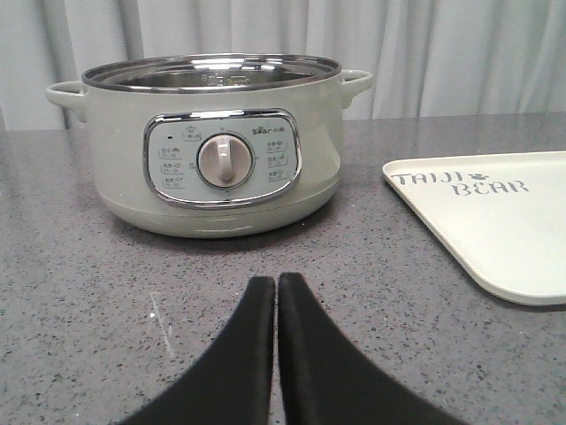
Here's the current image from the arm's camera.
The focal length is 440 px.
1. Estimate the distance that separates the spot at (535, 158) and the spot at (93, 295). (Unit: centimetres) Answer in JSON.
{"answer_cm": 50.7}
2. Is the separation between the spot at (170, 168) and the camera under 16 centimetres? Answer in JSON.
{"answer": false}
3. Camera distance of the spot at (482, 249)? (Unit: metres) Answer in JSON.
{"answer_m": 0.348}
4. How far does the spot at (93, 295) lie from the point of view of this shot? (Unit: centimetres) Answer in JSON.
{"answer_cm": 31.6}
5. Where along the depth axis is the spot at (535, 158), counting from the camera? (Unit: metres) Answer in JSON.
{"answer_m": 0.531}
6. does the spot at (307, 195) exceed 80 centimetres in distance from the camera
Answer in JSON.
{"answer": false}
